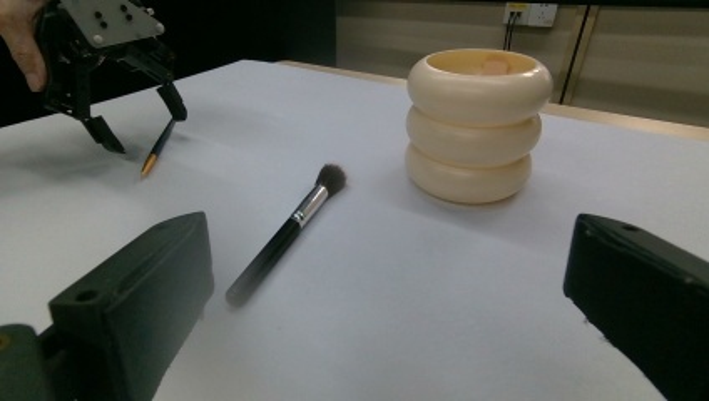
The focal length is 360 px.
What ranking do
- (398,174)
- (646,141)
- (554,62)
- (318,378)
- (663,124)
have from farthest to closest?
1. (554,62)
2. (663,124)
3. (646,141)
4. (398,174)
5. (318,378)

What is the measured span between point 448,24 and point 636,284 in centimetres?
165.1

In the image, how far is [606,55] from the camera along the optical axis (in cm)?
126.9

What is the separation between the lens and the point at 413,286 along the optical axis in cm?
22.0

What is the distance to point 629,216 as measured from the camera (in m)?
0.267

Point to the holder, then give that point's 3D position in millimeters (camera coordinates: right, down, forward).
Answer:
[477,126], at (85, -51, 248)

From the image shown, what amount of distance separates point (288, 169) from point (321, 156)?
0.126 ft

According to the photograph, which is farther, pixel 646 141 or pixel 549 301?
pixel 646 141

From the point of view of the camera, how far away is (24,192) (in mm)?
326

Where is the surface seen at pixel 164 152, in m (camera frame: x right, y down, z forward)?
(-0.199, -0.051, 0.382)

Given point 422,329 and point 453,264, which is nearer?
point 422,329

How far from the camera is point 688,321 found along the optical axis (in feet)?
0.210

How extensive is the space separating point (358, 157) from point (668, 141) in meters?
0.314

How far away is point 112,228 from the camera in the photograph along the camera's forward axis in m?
0.279

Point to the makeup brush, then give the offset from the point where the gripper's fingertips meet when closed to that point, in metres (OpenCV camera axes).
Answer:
(288,229), offset (-0.054, 0.012, 0.143)

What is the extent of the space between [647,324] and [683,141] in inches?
16.05

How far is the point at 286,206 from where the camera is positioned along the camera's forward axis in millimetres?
294

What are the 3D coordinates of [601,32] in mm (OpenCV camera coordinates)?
(859, -583, 1245)

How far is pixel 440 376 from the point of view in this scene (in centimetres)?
17.3
